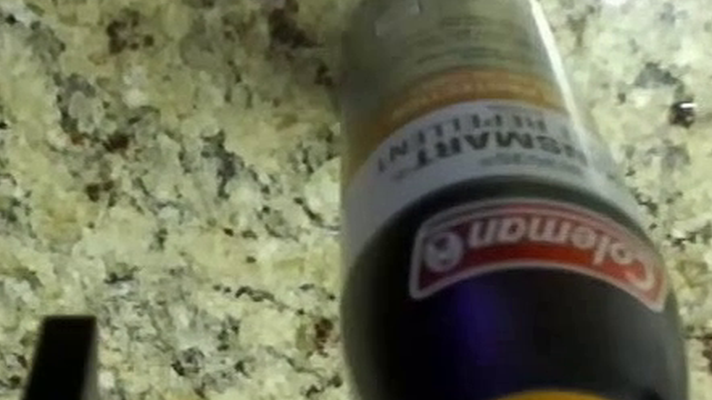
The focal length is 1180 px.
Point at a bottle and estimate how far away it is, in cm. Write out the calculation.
Position in the image: (509, 310)
Edge pixels: (343, 325), (665, 281)
Size in the image = sqrt((665 - 343)^2 + (325 - 281)^2) = 325 px
Real size ≈ 4.8 cm
Depth = focal length * real size / size in the image = 1180 * 4.8 / 325 = 17.4 cm
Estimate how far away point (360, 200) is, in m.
0.207
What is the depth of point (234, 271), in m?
0.340
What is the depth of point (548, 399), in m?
0.150
